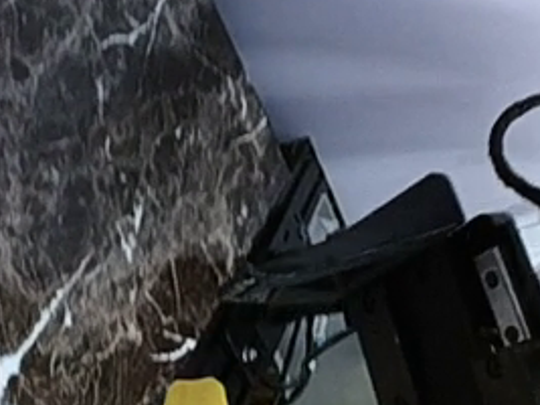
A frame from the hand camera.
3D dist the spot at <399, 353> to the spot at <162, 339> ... 10.7 in.
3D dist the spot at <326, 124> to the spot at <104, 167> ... 14.8 in.
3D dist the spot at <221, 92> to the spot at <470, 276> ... 16.9 in.
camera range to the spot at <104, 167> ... 18.0 in.
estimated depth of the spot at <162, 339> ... 18.9 in.
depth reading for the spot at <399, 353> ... 9.5 in.
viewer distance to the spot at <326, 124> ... 30.8 in.
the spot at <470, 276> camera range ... 9.2 in.
